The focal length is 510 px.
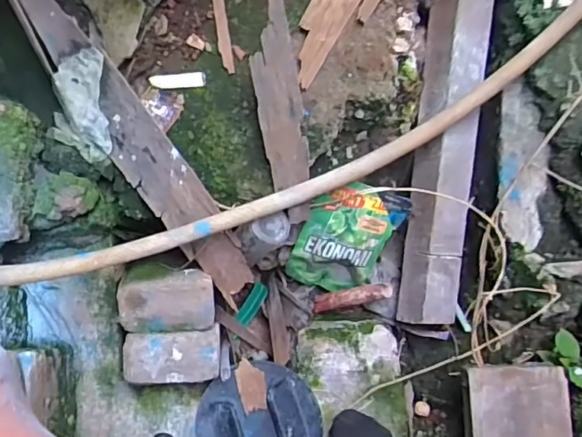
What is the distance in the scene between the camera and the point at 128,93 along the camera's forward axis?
0.534 meters

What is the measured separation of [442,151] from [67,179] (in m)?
0.405

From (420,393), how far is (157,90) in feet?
1.459

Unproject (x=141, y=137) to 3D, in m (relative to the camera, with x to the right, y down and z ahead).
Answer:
(-0.162, -0.086, 0.544)

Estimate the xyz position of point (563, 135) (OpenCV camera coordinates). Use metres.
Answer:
(0.286, -0.086, 0.614)

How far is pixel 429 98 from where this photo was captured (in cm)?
61.8

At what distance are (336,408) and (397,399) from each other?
6.8cm

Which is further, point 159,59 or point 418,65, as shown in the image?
point 418,65

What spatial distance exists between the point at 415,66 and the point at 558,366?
13.57 inches

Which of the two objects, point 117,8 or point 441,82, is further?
point 441,82

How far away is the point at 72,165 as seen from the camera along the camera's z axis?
0.532m

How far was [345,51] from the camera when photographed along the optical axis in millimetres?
559

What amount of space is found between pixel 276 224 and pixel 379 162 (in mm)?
125

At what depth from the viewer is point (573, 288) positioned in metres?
0.575

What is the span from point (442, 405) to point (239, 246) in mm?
290

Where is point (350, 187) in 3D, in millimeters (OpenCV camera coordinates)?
(61, -32, 582)

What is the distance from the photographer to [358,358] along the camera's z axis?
58.5 cm

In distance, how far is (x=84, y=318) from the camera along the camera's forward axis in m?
0.565

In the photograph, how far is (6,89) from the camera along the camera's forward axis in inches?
20.51

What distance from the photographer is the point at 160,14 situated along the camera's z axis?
55.3 cm

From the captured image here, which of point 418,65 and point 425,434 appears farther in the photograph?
point 418,65
